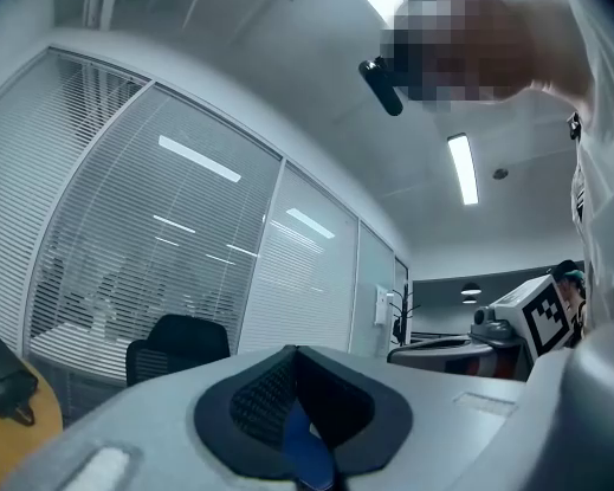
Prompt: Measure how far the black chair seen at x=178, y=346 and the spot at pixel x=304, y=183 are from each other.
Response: 145.1 cm.

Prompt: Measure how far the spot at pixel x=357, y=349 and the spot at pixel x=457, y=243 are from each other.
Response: 303.4 cm.

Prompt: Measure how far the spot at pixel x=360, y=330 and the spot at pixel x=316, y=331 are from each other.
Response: 67.3 cm.

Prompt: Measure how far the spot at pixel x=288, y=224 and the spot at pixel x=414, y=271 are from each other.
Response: 312.4 cm.

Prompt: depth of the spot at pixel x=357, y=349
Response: 163.3 cm.

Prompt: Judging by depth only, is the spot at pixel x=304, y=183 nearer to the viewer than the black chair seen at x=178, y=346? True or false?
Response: False.

